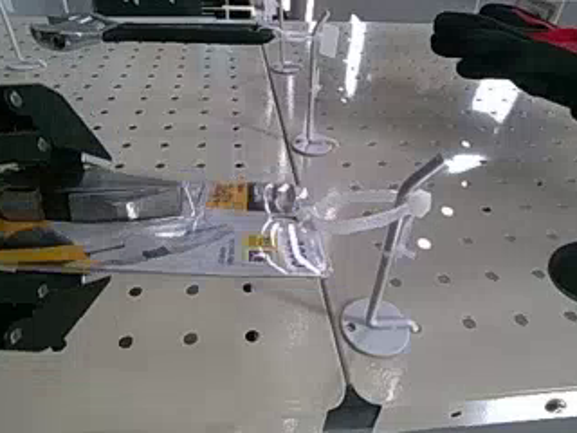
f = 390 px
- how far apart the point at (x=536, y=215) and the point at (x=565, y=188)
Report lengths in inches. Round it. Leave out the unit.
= 2
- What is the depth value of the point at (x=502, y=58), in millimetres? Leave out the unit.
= 295
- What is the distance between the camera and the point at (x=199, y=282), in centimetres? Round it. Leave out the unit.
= 20
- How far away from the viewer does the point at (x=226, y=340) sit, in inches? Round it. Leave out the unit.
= 7
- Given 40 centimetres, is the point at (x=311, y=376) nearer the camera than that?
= Yes.
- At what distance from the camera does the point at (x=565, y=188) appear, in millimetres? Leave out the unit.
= 303
